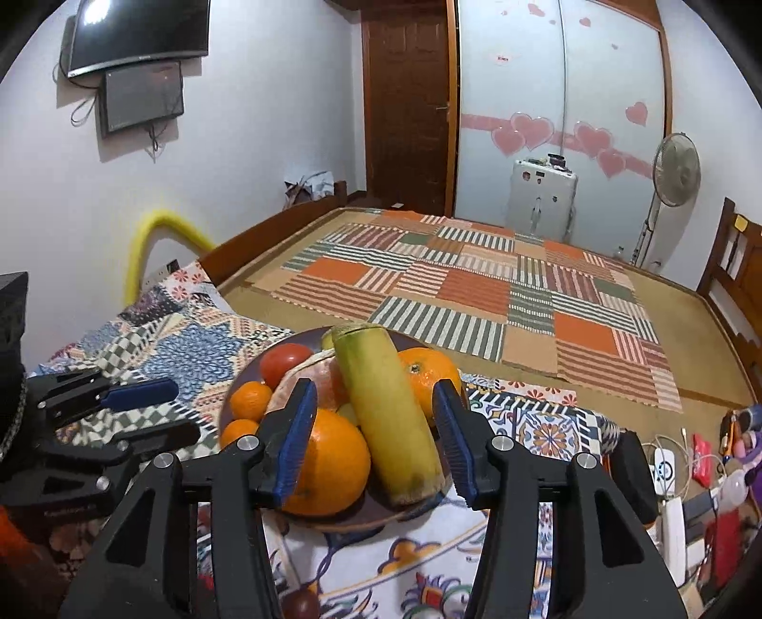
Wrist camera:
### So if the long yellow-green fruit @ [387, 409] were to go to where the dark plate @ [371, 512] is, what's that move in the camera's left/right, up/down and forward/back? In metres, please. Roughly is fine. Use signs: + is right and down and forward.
[-0.01, 0.07, -0.01]

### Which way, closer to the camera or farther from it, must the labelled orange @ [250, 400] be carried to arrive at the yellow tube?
farther

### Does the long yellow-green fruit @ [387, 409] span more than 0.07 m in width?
No

